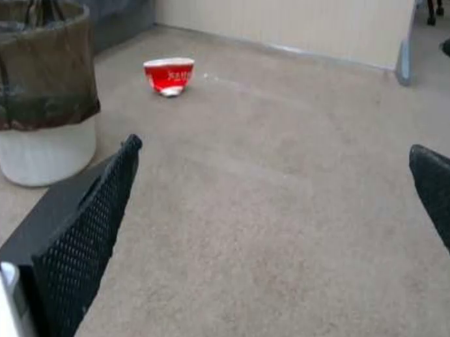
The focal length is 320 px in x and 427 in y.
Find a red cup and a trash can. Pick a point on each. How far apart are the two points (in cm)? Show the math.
Red cup: at (169, 74), depth ≈ 101.2 cm
Trash can: at (21, 54), depth ≈ 54.8 cm
Gap in the image plane ≈ 15.4 cm
Depth gap = 101.2 − 54.8 = 46.4 cm
Distance = √(gap in the image plane² + depth gap²) = √(15.4² + 46.4²) = 48.9 cm
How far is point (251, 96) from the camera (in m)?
1.08
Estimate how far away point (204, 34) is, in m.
1.57
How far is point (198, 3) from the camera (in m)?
1.52
